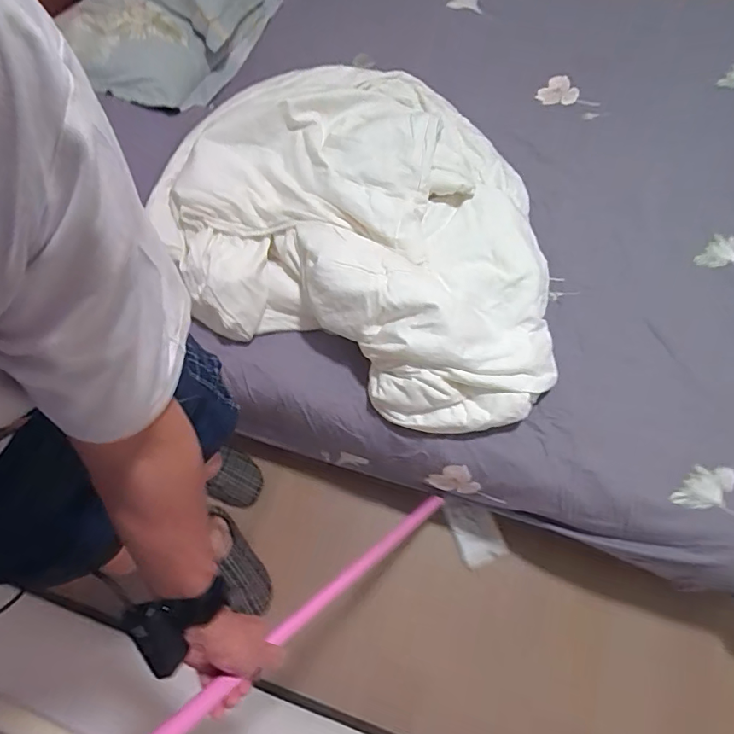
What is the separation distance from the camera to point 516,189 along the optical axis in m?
1.240

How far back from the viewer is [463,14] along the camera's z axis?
1.618 m

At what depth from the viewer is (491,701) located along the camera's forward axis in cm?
125.7

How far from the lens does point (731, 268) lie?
120.1 cm

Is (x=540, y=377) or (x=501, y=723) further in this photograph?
(x=501, y=723)

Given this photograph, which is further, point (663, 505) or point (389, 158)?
point (389, 158)

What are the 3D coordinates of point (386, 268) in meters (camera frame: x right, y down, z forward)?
(0.039, -0.201, 1.011)

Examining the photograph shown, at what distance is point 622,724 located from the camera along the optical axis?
1.168 metres

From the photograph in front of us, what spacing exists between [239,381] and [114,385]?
2.821ft

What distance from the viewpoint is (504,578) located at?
132.9cm

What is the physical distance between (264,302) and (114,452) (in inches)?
30.94

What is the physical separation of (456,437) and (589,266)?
70.9 cm

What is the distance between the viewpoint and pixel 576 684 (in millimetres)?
1226

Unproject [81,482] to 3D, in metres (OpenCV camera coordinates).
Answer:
(-0.387, 0.157, 0.669)

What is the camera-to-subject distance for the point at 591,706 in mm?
1199

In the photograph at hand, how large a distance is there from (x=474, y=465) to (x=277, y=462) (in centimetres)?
58.8

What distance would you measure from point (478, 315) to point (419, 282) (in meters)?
0.139

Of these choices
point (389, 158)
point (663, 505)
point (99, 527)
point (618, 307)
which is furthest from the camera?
point (618, 307)

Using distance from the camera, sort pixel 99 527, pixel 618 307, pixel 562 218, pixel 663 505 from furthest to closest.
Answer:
pixel 562 218
pixel 618 307
pixel 663 505
pixel 99 527

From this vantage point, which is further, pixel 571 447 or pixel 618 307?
pixel 618 307

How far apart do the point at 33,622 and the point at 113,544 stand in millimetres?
596

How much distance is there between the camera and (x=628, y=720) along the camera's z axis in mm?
1166

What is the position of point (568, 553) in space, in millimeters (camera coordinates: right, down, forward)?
(507, 469, 1243)
